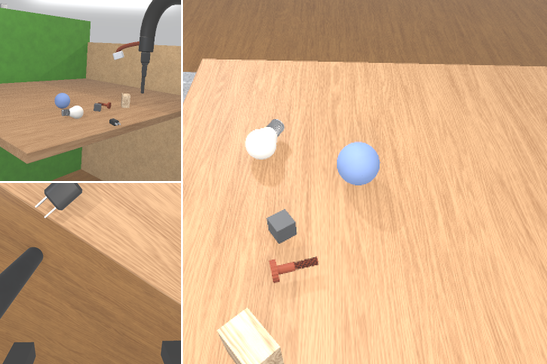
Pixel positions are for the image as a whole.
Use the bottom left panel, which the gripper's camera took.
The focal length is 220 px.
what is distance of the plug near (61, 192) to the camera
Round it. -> Maybe 20 cm.
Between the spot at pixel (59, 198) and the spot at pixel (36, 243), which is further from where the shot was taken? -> The spot at pixel (36, 243) is more distant.
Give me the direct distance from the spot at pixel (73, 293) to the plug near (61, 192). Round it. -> Looks like 99 cm.
